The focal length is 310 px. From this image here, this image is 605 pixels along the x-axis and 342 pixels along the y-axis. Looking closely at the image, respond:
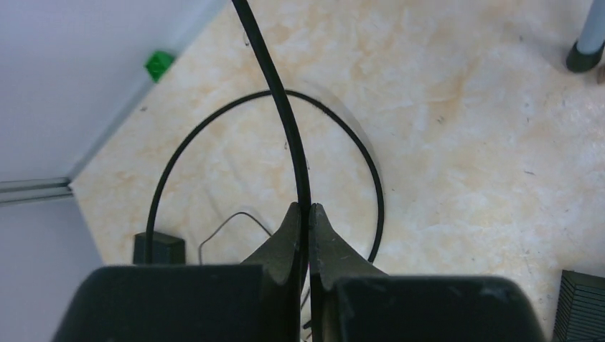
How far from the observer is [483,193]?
269mm

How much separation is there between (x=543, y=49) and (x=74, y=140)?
2.049 feet

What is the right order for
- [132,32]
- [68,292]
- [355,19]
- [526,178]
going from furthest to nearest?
[68,292] > [132,32] > [355,19] > [526,178]

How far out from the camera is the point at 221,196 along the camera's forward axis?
402mm

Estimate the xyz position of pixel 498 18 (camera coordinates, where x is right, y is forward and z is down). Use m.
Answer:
(0.165, 0.256, -0.129)

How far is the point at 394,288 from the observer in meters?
0.032

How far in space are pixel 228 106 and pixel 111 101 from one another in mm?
220

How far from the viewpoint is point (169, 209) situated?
447 millimetres

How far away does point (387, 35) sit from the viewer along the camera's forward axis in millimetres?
297

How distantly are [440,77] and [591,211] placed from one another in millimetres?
160

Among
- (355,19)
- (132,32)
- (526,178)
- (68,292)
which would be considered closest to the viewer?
(526,178)

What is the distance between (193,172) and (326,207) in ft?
0.643

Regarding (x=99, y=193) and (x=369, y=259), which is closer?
(x=369, y=259)

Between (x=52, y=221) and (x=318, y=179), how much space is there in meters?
0.515

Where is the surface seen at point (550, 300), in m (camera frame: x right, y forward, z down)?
(0.207, 0.252, 0.108)

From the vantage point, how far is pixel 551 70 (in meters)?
0.242

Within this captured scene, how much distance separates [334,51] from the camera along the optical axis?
32.1cm

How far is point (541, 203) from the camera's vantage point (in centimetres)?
25.0

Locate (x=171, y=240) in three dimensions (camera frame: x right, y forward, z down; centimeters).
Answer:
(-17.9, 42.5, 9.5)

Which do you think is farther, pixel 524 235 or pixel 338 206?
pixel 338 206

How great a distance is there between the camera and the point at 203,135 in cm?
40.9

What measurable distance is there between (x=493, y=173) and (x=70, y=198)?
2.278 ft
